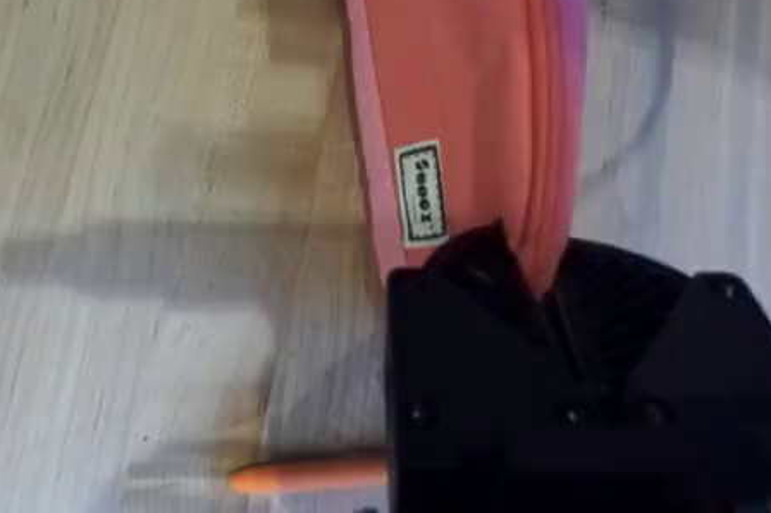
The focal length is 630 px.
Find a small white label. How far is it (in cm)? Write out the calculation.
Position in the image: (417, 157)
Edges: (416, 144), (425, 245)
Size in pixels = √((425 - 416)² + (245 - 144)²) = 101 px
Physical size ≈ 3.4 cm
Distance from the camera = focal length × physical size / size in pixels = 630 × 3.4 / 101 = 21.2 cm
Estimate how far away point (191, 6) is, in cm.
26.4
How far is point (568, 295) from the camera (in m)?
0.170
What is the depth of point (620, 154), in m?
0.293
